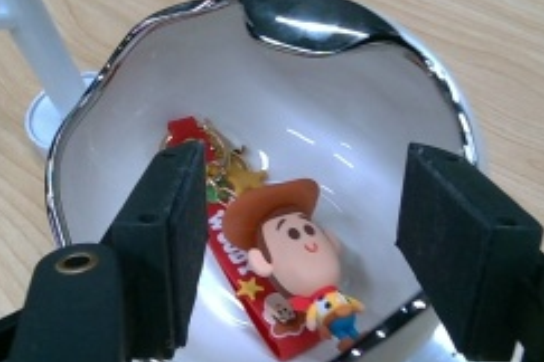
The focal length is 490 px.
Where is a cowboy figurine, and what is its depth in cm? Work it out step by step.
Pixel: (294, 249)
Edges: (262, 187), (316, 329)
Size in pixels = √((316 - 262)² + (329 - 187)²) = 152 px
Physical size ≈ 5.2 cm
Depth = focal length · physical size / size in pixels = 490 · 5.2 / 152 = 16.8 cm
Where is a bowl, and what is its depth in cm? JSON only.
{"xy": [189, 61], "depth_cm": 18.8}
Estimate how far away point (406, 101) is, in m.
0.16
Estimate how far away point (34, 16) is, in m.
0.21
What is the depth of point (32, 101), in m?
0.30
